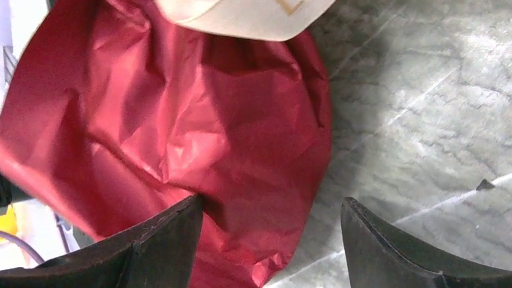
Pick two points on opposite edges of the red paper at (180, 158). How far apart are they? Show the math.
Real size ≈ 15.4 cm
Edge pixels: (6, 100), (311, 202)
Apparent size = √((311 − 6)² + (202 − 100)²) = 322 px
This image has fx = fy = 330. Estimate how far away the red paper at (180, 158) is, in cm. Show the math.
Depth = focal length × real size ÷ apparent size = 330 × 15.4 ÷ 322 = 15.8 cm
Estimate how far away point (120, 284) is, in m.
0.076
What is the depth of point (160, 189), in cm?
15.3
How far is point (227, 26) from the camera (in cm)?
10.6
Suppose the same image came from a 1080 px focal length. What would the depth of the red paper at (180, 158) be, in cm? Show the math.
Depth = focal length × real size ÷ apparent size = 1080 × 15.4 ÷ 322 = 51.7 cm
